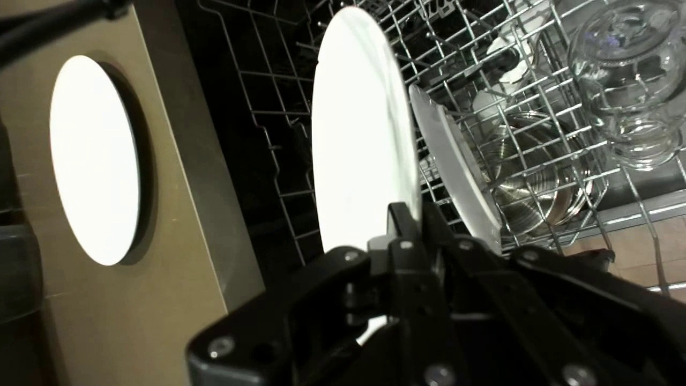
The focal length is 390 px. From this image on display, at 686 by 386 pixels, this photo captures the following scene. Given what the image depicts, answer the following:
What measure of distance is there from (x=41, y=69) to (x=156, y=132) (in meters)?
0.28

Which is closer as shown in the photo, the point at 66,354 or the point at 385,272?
the point at 385,272

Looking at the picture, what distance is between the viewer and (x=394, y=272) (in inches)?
4.22

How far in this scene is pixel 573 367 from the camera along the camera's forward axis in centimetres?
7.1

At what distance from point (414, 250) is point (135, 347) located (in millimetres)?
408

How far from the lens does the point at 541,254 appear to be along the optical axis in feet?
0.40

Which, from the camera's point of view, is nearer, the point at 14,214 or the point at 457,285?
the point at 457,285

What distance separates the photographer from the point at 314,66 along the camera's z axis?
0.63 metres

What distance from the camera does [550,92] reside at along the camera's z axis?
17.17 inches

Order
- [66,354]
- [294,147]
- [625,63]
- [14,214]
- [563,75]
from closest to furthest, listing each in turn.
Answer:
[625,63], [563,75], [294,147], [66,354], [14,214]

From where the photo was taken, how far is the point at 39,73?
19.20 inches

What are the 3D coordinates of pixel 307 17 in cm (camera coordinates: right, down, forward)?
(-6.0, -27.8, 62.2)

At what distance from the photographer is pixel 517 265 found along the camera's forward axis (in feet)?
0.39

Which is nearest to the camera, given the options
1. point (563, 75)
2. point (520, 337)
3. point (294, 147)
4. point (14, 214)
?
point (520, 337)

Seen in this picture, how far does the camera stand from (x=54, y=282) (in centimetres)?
57.3

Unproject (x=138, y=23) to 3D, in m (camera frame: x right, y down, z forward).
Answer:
(-0.169, -0.138, 0.320)

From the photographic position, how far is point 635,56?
271 mm

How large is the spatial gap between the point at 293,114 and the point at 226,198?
0.25m

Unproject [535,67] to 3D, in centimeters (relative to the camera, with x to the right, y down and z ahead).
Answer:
(21.5, -14.2, 44.4)

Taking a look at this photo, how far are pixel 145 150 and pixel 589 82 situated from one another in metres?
0.36

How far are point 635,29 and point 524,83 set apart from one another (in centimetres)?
19.2

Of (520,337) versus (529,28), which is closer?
(520,337)

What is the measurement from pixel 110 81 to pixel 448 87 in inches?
14.01
